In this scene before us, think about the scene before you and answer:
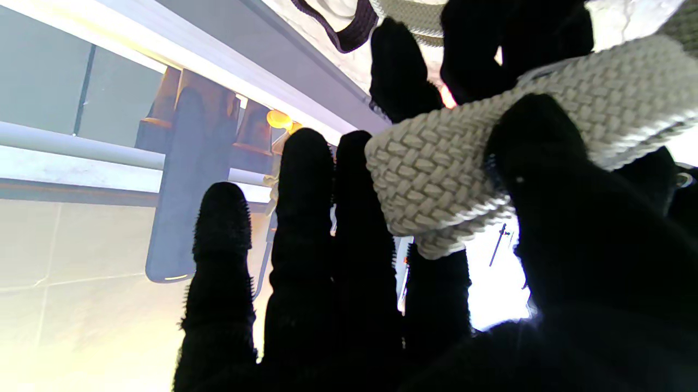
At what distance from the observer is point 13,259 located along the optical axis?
248 millimetres

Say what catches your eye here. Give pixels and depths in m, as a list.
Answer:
- beige strap (452, 158): 0.082 m

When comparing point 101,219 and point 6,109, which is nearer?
point 6,109

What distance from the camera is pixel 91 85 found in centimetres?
27.4

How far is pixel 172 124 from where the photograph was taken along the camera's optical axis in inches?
13.50

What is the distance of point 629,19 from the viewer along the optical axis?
0.232 meters

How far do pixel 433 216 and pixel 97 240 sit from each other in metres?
0.353

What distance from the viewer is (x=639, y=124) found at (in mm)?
87

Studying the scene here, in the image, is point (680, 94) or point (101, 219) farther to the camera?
point (101, 219)

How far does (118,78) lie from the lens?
290 millimetres

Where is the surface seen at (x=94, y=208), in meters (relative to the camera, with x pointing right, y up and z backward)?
(-0.251, -0.013, -0.290)

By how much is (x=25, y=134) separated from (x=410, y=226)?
331 mm

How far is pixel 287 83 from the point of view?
19.14 inches

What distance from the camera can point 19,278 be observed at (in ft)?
0.827

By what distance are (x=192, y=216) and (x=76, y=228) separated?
11.8 cm

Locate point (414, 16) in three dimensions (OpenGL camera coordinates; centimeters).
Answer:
(5.9, 16.1, -26.5)

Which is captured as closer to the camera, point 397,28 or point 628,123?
point 628,123

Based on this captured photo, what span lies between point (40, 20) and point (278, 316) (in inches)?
12.96
